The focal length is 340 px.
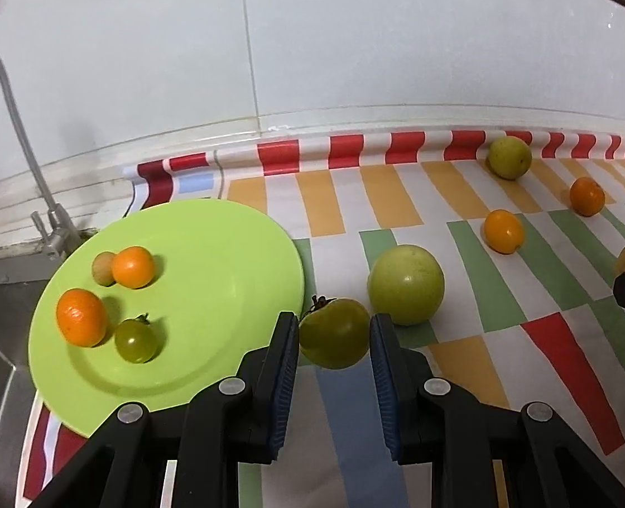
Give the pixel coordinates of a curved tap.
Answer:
[5,85]

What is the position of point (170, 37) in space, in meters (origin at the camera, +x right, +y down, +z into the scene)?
(-0.144, -0.209, 0.268)

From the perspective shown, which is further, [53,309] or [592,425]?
[53,309]

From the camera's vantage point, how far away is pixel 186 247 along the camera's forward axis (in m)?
0.274

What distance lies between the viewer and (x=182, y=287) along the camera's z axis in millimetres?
243

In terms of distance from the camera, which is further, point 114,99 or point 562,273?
point 114,99

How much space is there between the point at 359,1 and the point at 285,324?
0.309 meters

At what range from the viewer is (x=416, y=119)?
13.81 inches

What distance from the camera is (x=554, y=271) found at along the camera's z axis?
0.747 ft

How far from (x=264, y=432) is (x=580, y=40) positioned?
0.513 m

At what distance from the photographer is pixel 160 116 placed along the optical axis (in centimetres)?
32.3

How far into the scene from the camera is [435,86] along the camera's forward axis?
327 millimetres

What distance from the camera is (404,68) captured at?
0.312 metres

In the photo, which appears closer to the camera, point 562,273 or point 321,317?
point 321,317

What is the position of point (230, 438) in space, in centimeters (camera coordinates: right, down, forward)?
(-1.8, 4.0, 6.6)

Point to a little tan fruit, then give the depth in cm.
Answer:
(103, 268), 23.5 cm

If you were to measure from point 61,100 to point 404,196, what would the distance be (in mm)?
398

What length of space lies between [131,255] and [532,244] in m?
0.326

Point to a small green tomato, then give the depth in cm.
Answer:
(135, 340), 18.4 cm

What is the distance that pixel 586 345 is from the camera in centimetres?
17.4

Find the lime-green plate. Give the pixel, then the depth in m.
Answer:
[225,269], 0.252 m
